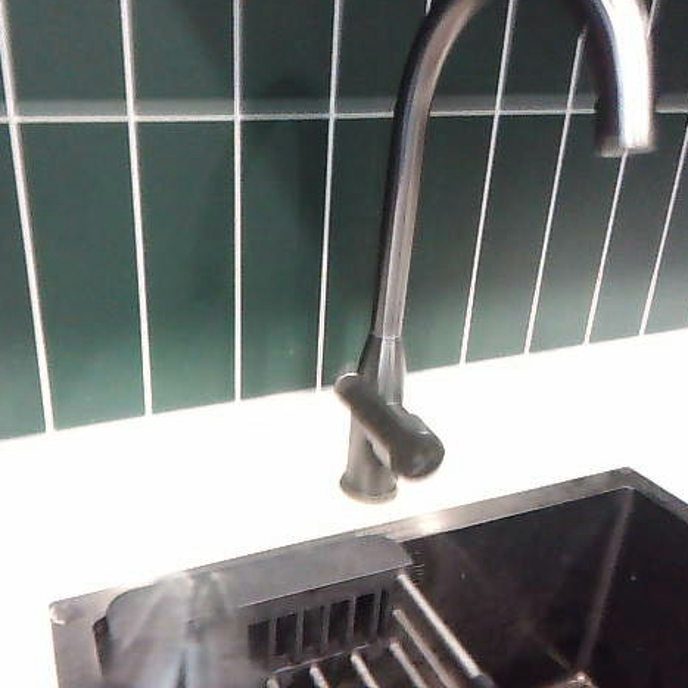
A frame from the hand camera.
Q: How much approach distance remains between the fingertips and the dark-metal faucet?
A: Still 30.1 cm.
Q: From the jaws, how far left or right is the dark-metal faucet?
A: Maybe 9.7 cm right.
